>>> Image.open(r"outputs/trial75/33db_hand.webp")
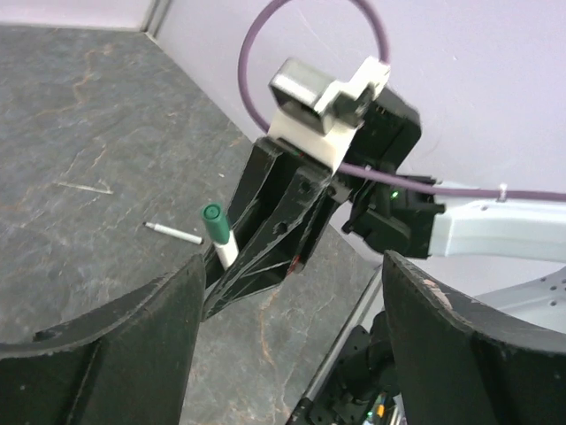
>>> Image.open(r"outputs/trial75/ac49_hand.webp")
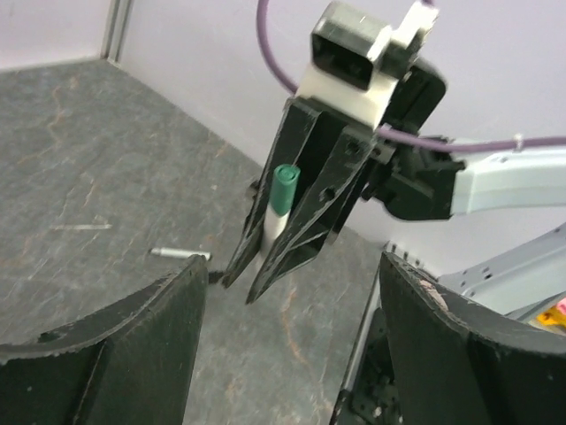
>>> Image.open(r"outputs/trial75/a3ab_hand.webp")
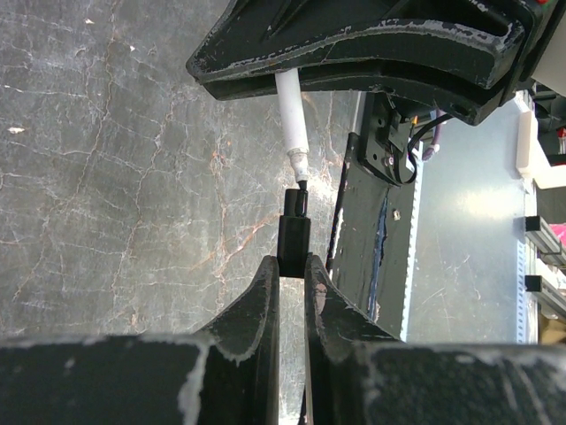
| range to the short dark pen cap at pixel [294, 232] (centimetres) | 14.2 |
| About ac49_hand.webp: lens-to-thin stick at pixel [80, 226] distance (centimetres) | 49.0 |
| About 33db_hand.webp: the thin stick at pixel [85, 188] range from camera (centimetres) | 50.2 |
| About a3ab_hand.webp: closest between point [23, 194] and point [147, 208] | point [23, 194] |
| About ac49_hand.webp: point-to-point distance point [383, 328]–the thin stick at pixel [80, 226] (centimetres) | 45.2 |
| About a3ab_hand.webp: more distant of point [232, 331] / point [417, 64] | point [417, 64] |
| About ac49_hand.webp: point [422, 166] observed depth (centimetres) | 32.7 |
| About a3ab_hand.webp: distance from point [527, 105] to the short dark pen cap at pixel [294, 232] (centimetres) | 84.5 |
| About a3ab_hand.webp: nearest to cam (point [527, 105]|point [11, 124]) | point [11, 124] |
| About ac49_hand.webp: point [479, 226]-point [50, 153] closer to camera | point [50, 153] |
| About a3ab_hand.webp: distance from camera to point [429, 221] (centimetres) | 44.0 |
